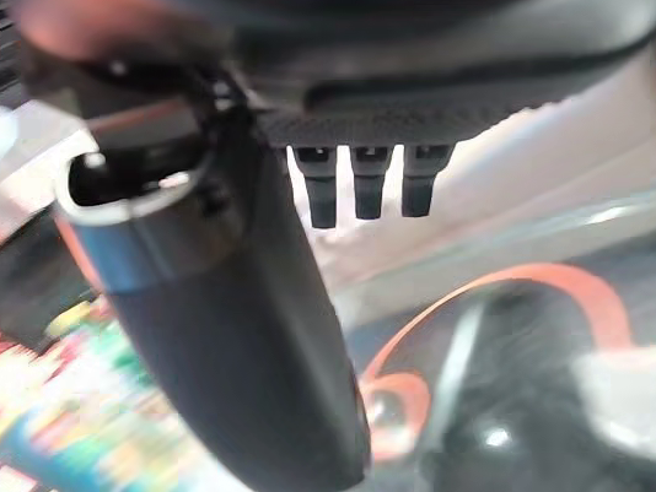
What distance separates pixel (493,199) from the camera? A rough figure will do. About 54 centimeters from the camera.
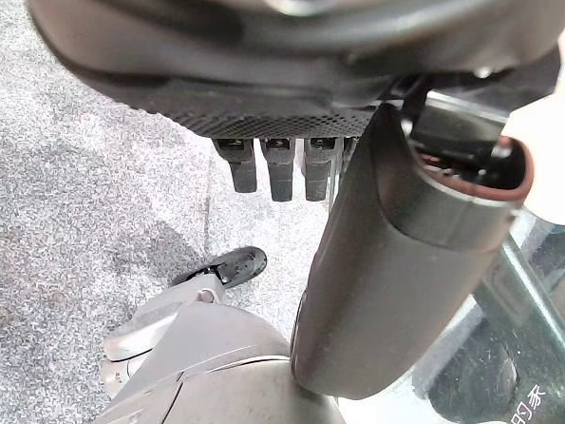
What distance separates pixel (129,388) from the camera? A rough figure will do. About 14 centimeters from the camera.
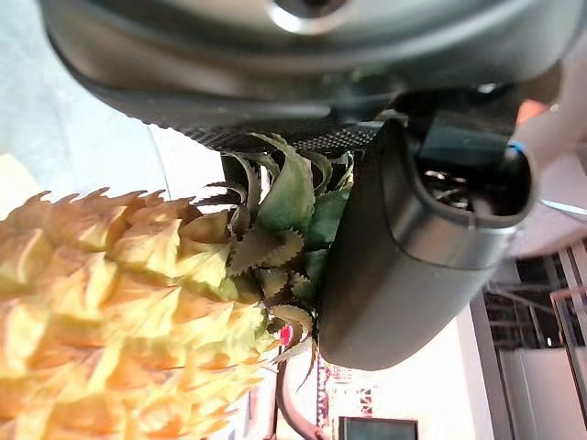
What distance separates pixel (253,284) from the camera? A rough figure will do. About 9 centimeters from the camera.
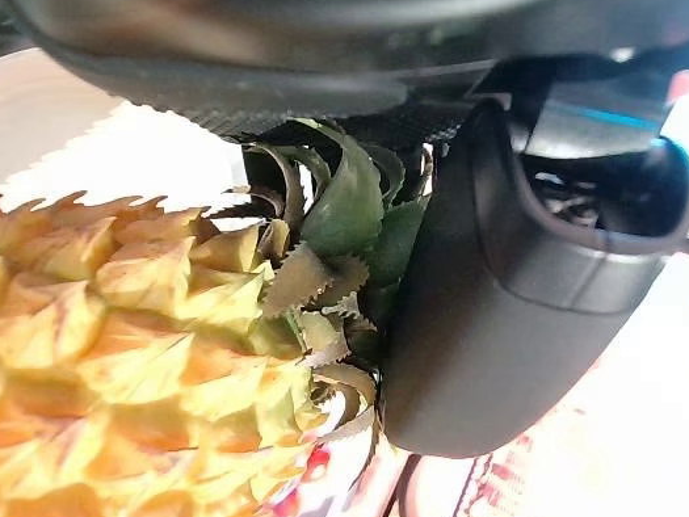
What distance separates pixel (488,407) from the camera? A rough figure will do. About 7 centimeters from the camera.
